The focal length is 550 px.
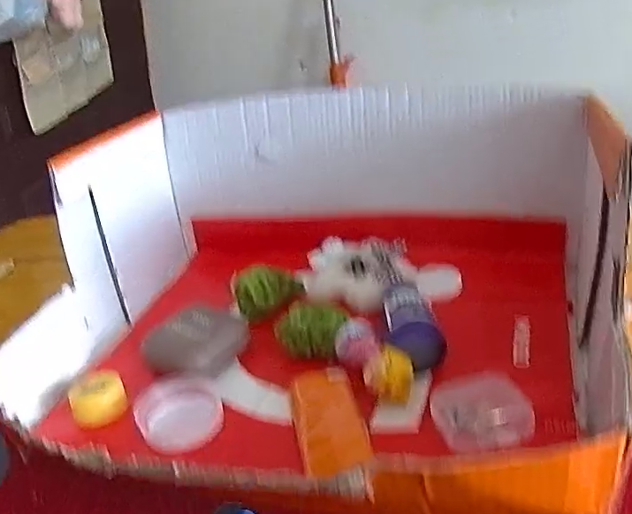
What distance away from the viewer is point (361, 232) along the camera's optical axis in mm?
347

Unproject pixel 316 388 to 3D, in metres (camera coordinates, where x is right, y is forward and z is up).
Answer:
(-0.001, 0.235, -0.057)

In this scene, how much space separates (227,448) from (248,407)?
1.02 inches

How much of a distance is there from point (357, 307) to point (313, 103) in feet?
0.42

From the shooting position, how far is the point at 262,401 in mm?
254

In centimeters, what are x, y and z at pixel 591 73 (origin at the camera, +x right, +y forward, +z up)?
(48.4, 89.9, 37.5)

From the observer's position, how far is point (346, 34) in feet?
3.60

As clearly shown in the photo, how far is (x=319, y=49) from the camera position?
1.14 meters

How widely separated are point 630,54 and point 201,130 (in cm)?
84.7

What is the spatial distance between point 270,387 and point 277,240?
136 millimetres

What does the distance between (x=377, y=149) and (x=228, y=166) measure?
4.15 inches

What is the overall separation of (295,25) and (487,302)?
103.3 cm

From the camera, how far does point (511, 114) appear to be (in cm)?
27.9

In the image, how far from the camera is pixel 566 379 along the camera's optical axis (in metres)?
0.22

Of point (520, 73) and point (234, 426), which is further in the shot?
point (520, 73)

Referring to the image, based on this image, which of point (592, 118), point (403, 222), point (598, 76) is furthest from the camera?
point (598, 76)

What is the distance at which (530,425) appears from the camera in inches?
7.70

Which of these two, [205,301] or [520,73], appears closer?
[205,301]

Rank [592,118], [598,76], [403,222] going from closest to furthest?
[592,118] → [403,222] → [598,76]

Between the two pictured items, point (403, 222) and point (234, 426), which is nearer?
point (234, 426)

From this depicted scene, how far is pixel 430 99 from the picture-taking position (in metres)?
0.29

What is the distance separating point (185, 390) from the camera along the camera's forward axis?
26.5 cm

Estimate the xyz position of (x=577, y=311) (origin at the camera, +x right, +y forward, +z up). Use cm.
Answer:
(12.5, 23.9, -2.3)
